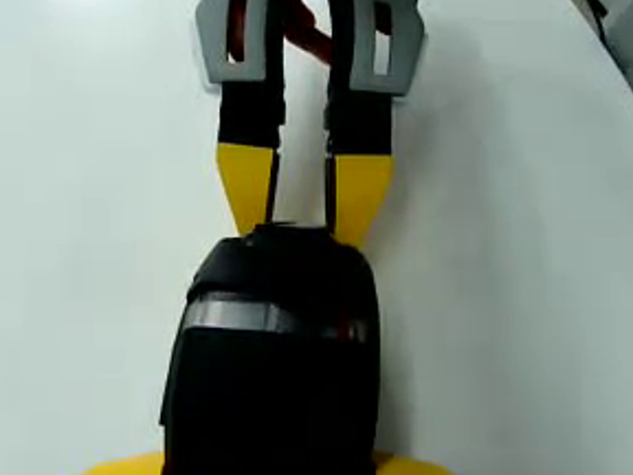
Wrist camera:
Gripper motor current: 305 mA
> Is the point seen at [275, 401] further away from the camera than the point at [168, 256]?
no
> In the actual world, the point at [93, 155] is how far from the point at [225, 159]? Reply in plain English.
Taking depth into account, the point at [93, 155] and the point at [225, 159] are 4.5in apart.
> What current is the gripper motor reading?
305 mA
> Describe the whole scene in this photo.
A gripper with black and grey fingers and yellow tips reaches over a plain white surface. Its tips are at one end of a black, rounded object with a shiny grey band across it. More yellow shows at the bottom edge of the picture, and something red is visible between the fingers at the top.
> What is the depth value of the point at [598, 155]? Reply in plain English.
The point at [598, 155] lies at roughly 9.1in from the camera.
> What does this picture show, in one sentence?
It shows a gripper with yellow-tipped fingers at the end of a black object with a grey band, over a white surface.
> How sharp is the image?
Somewhat soft and blurry
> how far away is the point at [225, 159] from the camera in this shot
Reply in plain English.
The distance from the camera to the point at [225, 159] comes out to 6.1in.
